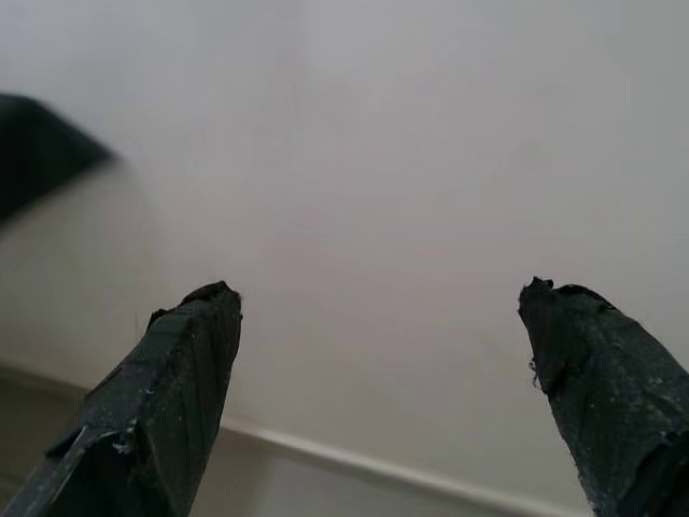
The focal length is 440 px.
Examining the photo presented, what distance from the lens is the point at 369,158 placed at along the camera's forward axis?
440 mm

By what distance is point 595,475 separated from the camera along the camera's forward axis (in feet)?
0.24

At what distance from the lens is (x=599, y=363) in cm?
7.3

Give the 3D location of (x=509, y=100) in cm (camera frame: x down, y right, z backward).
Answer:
(-13.4, 14.4, -38.1)

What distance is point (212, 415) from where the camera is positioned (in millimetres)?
85

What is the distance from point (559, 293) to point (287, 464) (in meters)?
0.86

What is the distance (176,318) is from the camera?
82 millimetres

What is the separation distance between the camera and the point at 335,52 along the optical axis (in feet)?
1.28

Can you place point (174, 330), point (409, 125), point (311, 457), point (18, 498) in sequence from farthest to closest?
point (311, 457) → point (409, 125) → point (174, 330) → point (18, 498)

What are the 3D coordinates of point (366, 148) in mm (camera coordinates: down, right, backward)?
(-105, 22, -434)

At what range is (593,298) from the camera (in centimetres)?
8.8

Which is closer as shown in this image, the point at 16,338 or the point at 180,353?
the point at 180,353

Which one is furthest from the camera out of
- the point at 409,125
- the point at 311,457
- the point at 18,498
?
the point at 311,457

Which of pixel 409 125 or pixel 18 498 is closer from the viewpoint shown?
pixel 18 498

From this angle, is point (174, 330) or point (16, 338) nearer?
point (174, 330)

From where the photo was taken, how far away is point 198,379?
0.08 metres

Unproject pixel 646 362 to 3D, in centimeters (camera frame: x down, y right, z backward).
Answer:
(1.7, 4.7, -6.8)

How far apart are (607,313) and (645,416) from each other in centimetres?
2.4

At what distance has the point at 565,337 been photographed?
8.4cm

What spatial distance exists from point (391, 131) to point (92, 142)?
0.35 metres

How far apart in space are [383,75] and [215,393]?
14.24 inches

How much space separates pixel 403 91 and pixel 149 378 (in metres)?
0.38
